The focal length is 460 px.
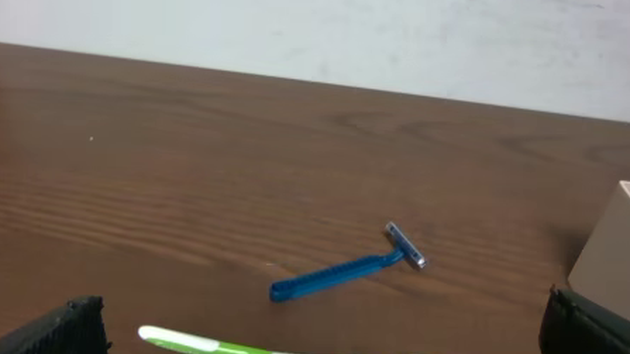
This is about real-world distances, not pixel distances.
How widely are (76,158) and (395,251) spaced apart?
0.989 ft

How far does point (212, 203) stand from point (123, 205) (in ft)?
0.235

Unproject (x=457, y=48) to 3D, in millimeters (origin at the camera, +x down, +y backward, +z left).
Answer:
(-161, -566, -178)

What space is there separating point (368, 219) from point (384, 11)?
0.964 feet

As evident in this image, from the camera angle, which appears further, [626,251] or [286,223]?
[286,223]

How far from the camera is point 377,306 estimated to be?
1.022 feet

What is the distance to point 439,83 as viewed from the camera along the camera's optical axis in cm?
59.6

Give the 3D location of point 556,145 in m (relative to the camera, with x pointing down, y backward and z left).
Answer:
(-0.036, -0.521, -0.276)

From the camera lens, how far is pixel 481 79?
58.5 centimetres

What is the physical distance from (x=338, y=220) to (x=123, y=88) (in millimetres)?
342

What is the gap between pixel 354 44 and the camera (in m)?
0.581

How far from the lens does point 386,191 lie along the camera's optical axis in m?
0.421

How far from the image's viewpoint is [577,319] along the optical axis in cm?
8.1

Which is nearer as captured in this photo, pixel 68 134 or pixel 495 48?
pixel 68 134

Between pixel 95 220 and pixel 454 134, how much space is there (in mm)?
380

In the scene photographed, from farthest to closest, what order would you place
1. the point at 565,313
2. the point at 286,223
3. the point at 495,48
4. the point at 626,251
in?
the point at 495,48 > the point at 286,223 > the point at 626,251 > the point at 565,313

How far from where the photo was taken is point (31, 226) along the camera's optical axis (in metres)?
0.347

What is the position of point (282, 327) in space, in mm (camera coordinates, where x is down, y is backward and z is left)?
(94, -292, 20)

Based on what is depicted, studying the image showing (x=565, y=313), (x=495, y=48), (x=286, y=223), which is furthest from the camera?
(x=495, y=48)

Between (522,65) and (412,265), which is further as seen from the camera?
(522,65)

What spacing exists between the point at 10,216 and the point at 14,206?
12 mm

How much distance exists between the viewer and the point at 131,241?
0.341m

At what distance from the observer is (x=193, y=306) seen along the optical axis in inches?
11.74
